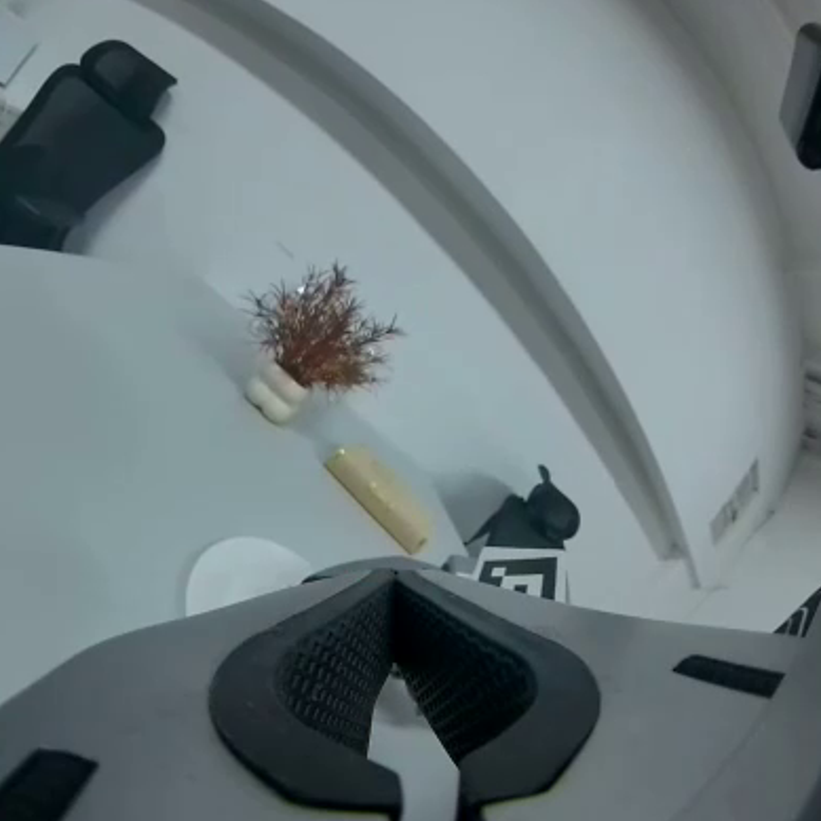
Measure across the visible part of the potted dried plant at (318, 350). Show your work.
True size ≈ 18.4 cm
Opposite edges: (291, 288), (336, 392)
Apparent size = √((336 − 291)² + (392 − 288)²) = 113 px
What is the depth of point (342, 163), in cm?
79.3
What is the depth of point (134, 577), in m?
0.162
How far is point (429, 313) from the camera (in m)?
0.963
